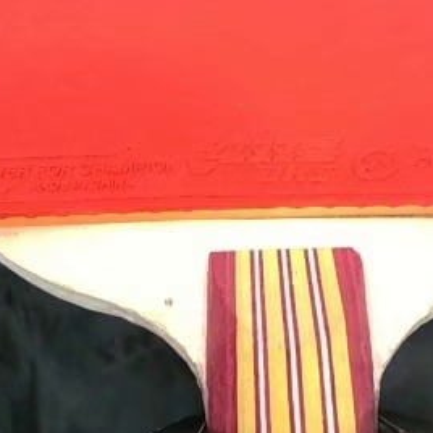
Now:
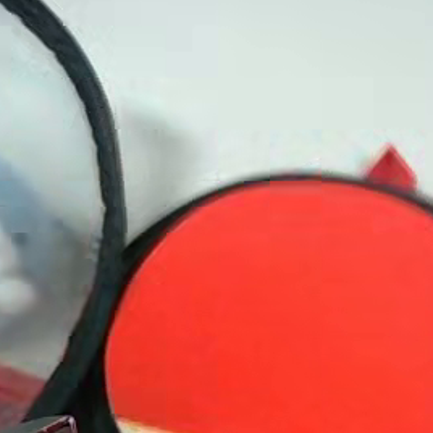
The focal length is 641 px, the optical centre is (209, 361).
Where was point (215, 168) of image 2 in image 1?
out of view
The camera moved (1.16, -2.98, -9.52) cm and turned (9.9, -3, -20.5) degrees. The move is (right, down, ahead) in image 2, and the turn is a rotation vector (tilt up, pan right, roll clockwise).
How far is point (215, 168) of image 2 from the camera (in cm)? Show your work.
Same point in image 1: out of view, so can't triangulate
Depth ≈ 30.2 cm
